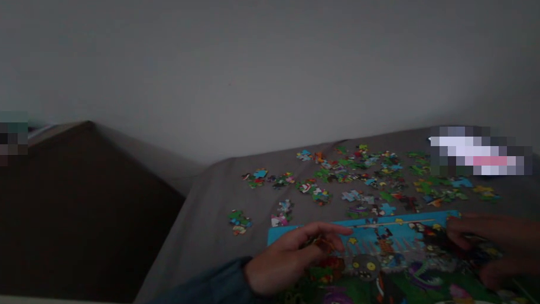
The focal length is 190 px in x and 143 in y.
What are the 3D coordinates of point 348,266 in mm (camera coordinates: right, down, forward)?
(105, 203, 235)

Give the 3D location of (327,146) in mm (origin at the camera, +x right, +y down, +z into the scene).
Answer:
(144, -18, 457)

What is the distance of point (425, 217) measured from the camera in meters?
0.262

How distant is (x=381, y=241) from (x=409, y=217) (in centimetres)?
7.0

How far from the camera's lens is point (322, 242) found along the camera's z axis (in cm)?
24.4

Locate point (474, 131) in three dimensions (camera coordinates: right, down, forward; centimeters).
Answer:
(52.7, -7.2, 43.5)

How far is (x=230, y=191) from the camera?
1.405 feet

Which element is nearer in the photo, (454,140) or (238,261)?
(238,261)

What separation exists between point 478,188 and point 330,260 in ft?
0.952

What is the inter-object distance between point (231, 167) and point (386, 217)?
1.225 ft

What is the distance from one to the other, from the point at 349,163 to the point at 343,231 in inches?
9.00

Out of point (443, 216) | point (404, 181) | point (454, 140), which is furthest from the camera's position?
point (454, 140)

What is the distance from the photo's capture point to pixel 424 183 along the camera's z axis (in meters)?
0.312

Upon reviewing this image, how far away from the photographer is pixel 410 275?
0.678 ft

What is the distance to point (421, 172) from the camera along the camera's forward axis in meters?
0.333

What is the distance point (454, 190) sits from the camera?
0.285 m

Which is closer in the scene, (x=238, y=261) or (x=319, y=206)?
(x=238, y=261)

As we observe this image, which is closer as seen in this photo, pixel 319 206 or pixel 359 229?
pixel 359 229

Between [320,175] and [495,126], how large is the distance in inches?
18.13

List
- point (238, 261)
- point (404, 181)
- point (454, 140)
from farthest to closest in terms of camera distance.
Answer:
point (454, 140), point (404, 181), point (238, 261)

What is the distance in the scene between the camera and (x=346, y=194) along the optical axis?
33.6cm

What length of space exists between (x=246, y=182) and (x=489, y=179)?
46.3 centimetres

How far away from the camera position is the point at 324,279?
0.229 metres
